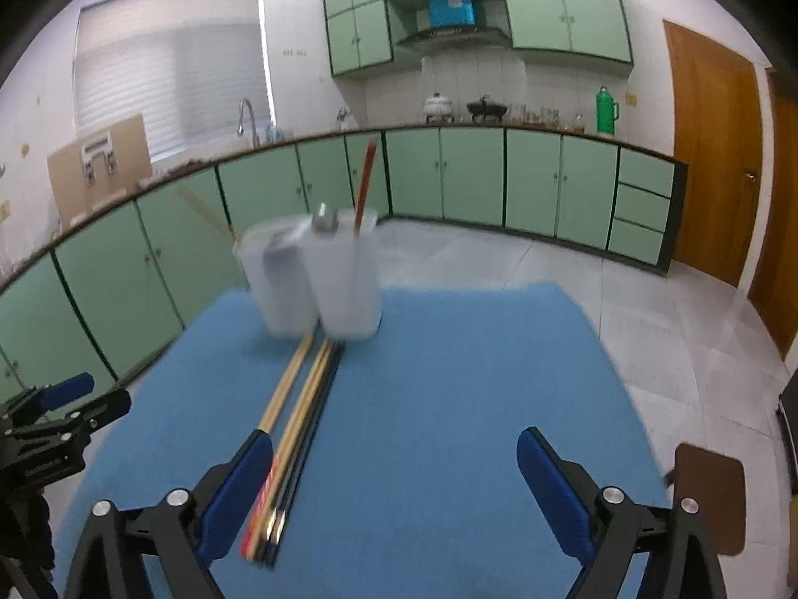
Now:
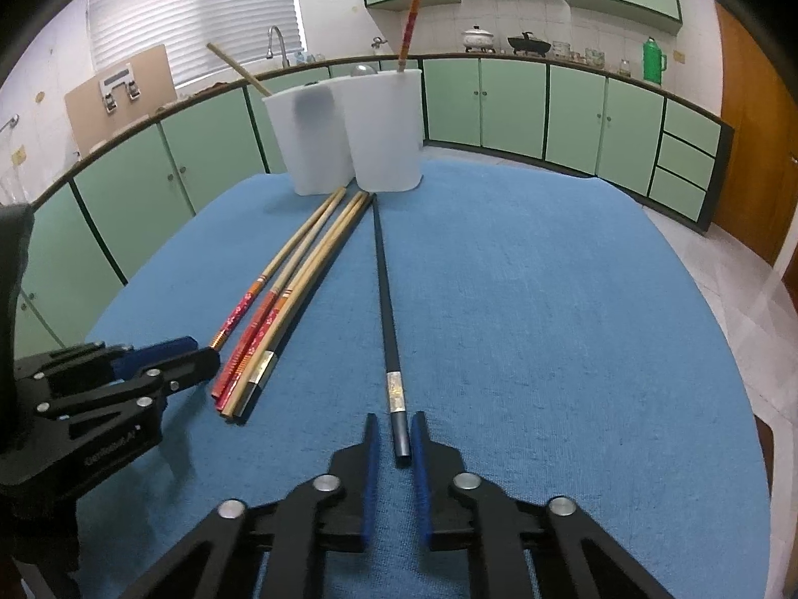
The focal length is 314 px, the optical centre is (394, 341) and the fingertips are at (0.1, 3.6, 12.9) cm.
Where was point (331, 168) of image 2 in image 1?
[298, 314]
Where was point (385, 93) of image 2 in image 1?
[344, 255]
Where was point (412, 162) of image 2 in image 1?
[371, 306]
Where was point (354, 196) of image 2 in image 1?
[321, 346]
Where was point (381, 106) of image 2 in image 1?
[341, 266]
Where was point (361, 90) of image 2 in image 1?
[321, 253]
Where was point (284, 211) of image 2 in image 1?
[260, 356]
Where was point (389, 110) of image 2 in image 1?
[348, 268]
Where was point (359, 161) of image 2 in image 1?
[324, 310]
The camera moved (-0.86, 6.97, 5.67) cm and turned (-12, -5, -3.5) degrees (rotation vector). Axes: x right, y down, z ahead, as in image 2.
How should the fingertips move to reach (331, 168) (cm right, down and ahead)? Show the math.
Same point in image 1: (298, 314)
Lens distortion: too large to triangulate
Depth by eye ≈ 27.8 cm
Right of the camera ≈ -6.4 cm
Down from the camera ≈ -17.6 cm
From the fingertips = (right, down, depth) - fingertips = (-6.4, -17.6, 27.8) - (0.1, 3.6, 12.9) = (-6.5, -21.2, 14.9) cm
If I closed now, would that point be between the fingertips? no
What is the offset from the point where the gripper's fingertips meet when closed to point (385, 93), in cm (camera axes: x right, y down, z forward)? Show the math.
Same point in image 1: (344, 255)
Lens distortion: too large to triangulate
Depth by eye ≈ 20.0 cm
Right of the camera ≈ -0.8 cm
Down from the camera ≈ -20.6 cm
From the fingertips = (right, down, depth) - fingertips = (-0.8, -20.6, 20.0) - (0.1, 3.6, 12.9) = (-0.9, -24.2, 7.1) cm
If I closed now, would that point be between the fingertips? no
